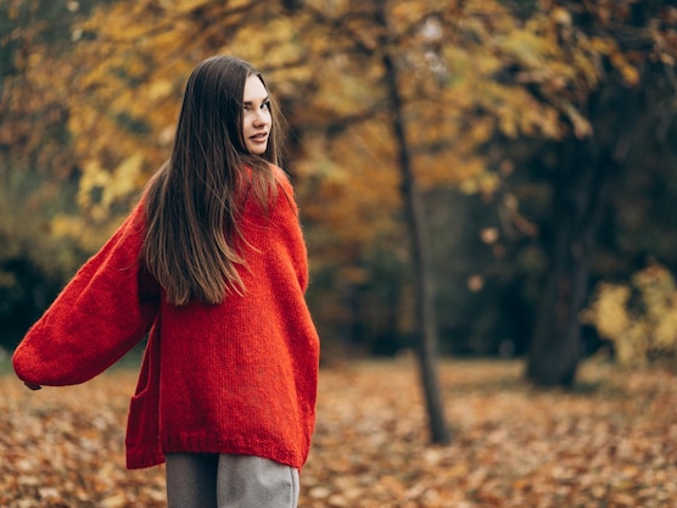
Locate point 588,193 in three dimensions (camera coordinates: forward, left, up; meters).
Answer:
(10.95, -3.20, 0.78)

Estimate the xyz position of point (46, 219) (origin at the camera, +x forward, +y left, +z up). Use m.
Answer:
(11.68, 3.97, 0.46)

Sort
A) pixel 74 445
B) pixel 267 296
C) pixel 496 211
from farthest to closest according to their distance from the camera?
pixel 496 211 → pixel 74 445 → pixel 267 296

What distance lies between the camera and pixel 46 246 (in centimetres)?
1162

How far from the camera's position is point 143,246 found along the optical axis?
249 centimetres

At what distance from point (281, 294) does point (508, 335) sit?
20.8 meters

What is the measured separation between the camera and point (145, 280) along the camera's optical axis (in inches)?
99.6

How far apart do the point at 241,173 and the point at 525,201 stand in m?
17.6

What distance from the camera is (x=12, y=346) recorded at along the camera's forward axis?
11.1 m

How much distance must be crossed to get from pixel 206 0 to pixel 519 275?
16692 millimetres

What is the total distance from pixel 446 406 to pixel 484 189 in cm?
380

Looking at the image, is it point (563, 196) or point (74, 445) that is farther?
point (563, 196)

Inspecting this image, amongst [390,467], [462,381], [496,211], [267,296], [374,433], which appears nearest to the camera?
[267,296]

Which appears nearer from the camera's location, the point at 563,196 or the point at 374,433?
the point at 374,433

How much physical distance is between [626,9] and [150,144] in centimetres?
382

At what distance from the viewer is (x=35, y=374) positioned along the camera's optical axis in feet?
8.02

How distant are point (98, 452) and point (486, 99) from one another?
4.01 m

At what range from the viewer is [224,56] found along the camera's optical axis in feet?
8.60

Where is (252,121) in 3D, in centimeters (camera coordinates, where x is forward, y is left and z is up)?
(254, 25, 39)

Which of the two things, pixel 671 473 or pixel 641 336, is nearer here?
pixel 671 473

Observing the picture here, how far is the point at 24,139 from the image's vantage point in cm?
612

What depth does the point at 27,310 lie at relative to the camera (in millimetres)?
11238

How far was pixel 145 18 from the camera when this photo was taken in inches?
232
